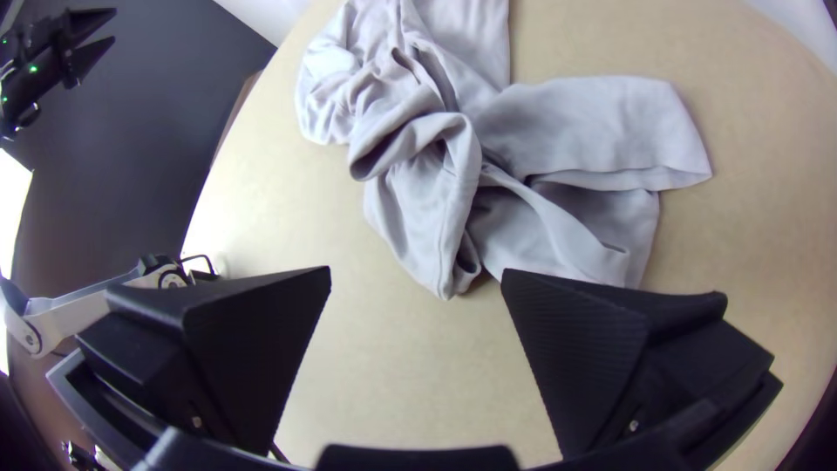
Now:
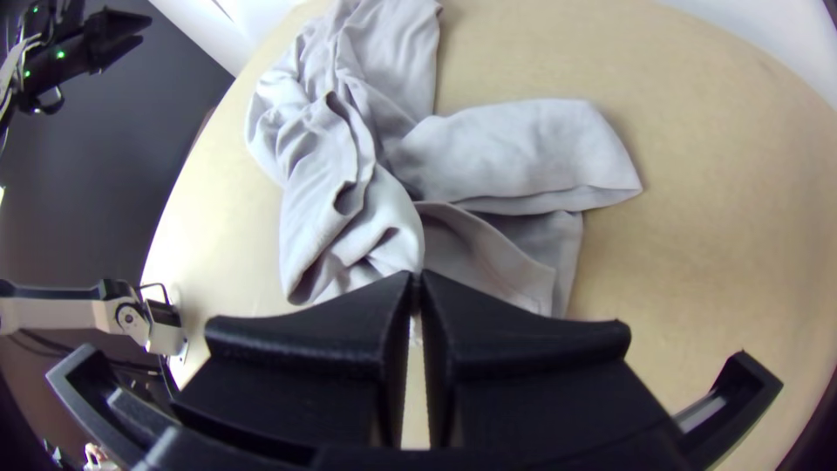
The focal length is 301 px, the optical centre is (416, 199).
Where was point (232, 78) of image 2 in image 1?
[273, 47]
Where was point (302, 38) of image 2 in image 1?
[353, 5]
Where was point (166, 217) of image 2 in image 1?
[208, 186]
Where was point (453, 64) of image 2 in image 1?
[526, 32]
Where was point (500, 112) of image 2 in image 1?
[587, 86]
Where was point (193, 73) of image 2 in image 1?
[229, 43]
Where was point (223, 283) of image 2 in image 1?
[277, 253]
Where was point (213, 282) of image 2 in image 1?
[264, 252]
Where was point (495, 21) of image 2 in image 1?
out of view
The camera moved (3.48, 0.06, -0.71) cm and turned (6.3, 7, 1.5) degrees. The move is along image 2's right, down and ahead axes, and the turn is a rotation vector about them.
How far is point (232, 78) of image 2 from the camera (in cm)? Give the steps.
Same point in image 1: (273, 47)
Lens distortion: too large to triangulate
Depth ≈ 131.8 cm
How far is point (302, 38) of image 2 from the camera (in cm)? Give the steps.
Same point in image 1: (353, 5)
Lens distortion: too large to triangulate
Depth ≈ 40.3 cm
